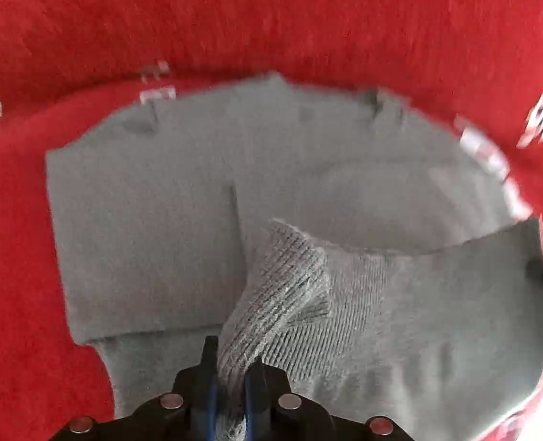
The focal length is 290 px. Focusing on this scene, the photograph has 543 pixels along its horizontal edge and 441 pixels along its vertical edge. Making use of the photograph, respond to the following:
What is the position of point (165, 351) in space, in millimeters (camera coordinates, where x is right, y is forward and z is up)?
(-54, 136, -68)

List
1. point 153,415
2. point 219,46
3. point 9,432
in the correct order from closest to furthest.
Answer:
point 153,415
point 9,432
point 219,46

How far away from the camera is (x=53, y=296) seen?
0.144 metres

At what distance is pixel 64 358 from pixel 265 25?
288mm

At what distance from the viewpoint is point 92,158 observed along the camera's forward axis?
0.568 feet

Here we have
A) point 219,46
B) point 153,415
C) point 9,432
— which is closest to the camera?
point 153,415

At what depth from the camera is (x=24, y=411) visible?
107 mm

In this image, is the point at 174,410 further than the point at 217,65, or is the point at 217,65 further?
the point at 217,65

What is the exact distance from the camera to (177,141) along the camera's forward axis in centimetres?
18.9

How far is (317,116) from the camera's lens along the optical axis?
234 mm

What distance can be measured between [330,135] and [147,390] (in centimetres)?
21.6

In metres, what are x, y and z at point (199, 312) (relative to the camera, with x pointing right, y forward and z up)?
(-0.038, 0.149, -0.049)

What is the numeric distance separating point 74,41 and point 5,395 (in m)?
0.272

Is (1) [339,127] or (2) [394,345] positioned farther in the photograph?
(1) [339,127]

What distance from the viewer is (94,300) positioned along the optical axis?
144 millimetres

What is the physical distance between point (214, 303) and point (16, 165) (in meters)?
0.191

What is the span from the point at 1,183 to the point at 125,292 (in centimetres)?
14.5

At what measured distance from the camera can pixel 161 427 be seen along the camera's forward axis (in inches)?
2.24

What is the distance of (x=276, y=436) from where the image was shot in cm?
6.3

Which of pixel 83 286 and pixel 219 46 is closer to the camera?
pixel 83 286

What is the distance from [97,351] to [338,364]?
5.43 inches

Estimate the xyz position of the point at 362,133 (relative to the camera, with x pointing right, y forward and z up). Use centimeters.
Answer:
(8.0, 24.2, 7.7)

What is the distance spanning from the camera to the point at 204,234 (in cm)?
16.6
